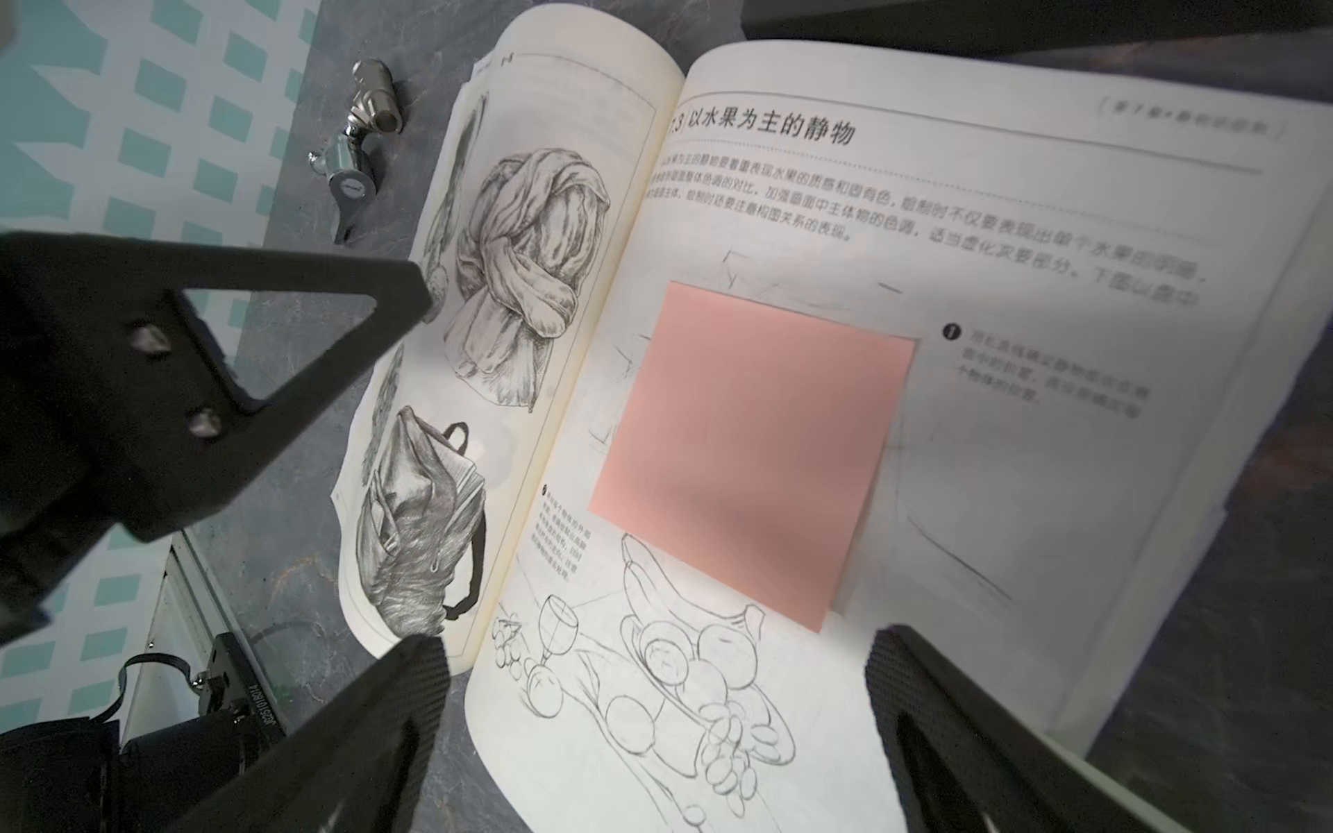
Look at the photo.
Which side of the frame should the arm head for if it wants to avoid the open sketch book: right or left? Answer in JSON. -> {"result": "left"}
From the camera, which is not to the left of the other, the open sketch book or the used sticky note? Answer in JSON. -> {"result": "the open sketch book"}
